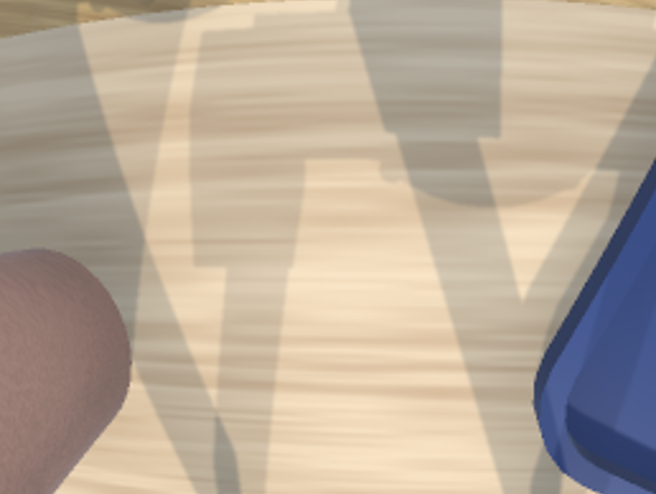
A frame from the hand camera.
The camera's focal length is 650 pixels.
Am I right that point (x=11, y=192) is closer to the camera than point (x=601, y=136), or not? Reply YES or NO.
NO.
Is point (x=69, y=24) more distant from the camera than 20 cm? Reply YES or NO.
NO.
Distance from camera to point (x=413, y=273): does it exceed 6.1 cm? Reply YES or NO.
YES.
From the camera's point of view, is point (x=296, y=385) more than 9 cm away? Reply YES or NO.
YES.
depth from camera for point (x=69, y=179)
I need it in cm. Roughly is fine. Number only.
14
